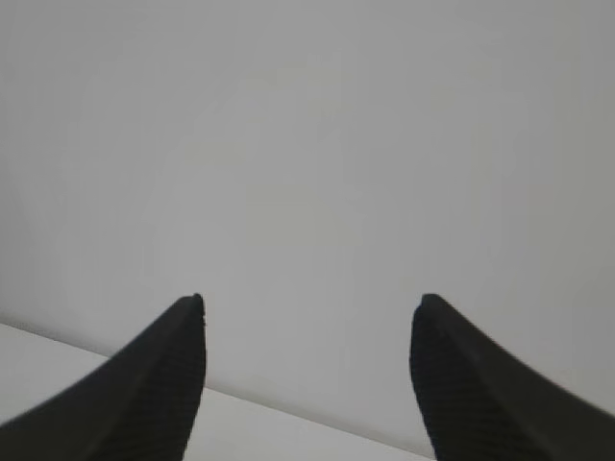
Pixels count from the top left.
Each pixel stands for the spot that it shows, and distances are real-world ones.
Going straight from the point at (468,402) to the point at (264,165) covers 20 inches.
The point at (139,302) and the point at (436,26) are 22 inches apart.
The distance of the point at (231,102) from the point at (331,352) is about 14 inches.
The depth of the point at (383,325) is 23 inches.
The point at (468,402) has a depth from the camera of 3 inches.
